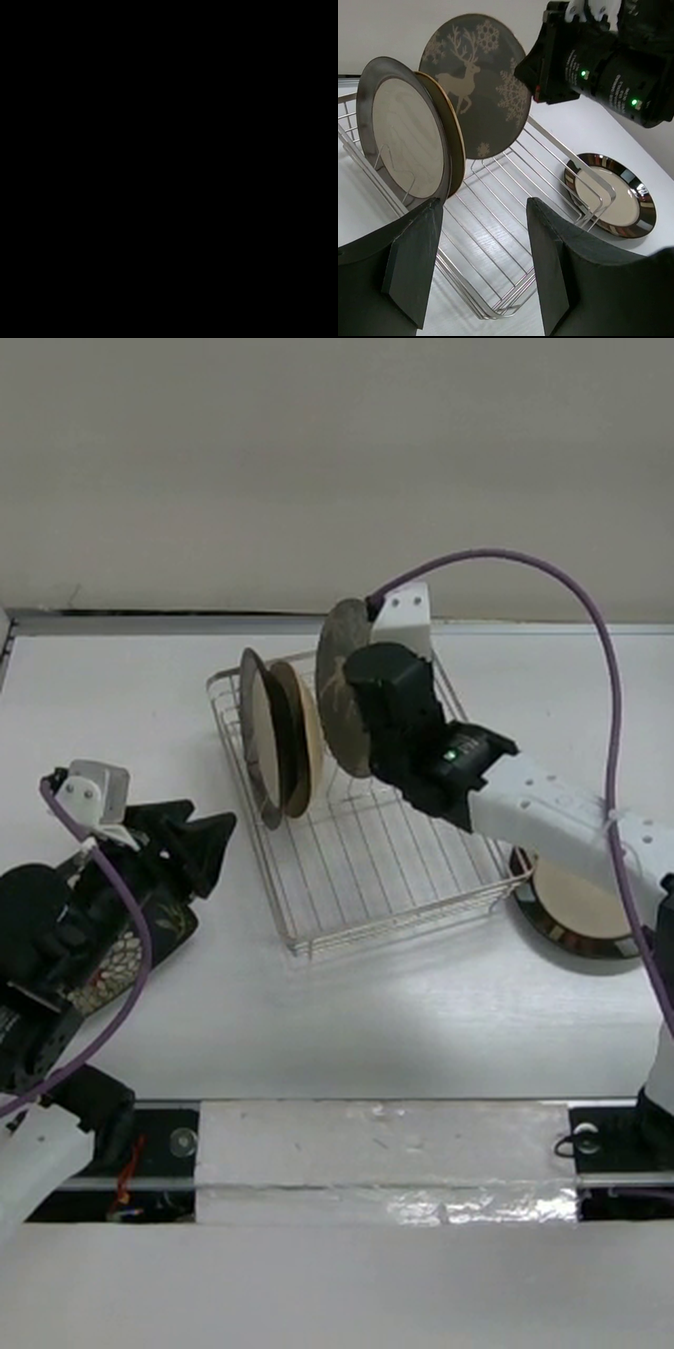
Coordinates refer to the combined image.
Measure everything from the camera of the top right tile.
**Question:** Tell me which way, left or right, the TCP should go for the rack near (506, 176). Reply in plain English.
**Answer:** Relative to my fingers, the rack near (506, 176) is on my right.

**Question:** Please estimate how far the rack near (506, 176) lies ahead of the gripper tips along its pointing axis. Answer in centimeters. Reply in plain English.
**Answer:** Along the gripper's pointing direction, the rack near (506, 176) lies ahead of the fingertips by 26.7 centimetres.

